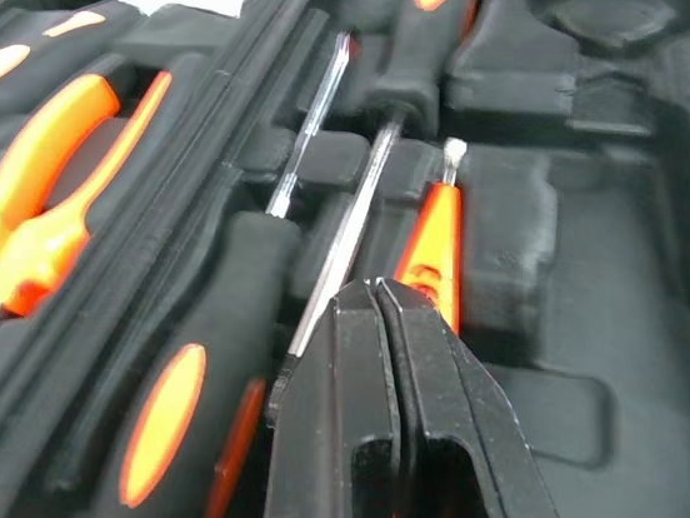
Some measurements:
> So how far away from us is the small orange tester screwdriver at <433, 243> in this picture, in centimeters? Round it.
roughly 11 cm
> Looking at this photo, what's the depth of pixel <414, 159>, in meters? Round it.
roughly 0.12 m
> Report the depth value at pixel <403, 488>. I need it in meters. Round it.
roughly 0.06 m
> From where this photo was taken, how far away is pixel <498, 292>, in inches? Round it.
roughly 4 in
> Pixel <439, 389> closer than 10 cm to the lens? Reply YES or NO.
YES
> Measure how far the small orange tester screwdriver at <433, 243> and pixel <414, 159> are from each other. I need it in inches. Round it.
roughly 1 in
